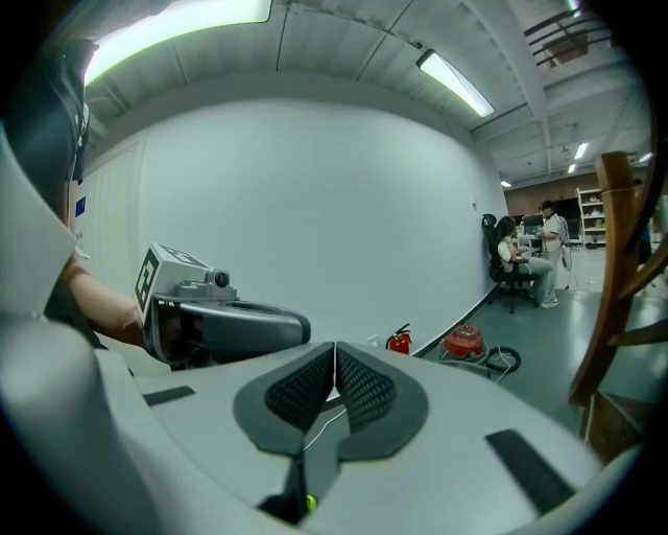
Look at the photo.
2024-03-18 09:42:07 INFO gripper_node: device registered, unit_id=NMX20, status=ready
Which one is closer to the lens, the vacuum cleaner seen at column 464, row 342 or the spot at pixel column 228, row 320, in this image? spot at pixel column 228, row 320
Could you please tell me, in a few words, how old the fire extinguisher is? Sorry, the photo can't show that.
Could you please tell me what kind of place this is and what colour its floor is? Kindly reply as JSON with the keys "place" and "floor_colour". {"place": "large indoor workspace", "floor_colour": "green"}
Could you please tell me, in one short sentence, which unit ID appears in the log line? The unit ID in the log line is NMX20.
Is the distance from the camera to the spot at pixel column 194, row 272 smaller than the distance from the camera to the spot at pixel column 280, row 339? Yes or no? no
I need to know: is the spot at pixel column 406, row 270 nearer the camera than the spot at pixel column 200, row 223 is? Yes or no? no
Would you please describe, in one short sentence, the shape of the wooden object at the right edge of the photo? It has a curved, rounded frame with bars and an upright post.
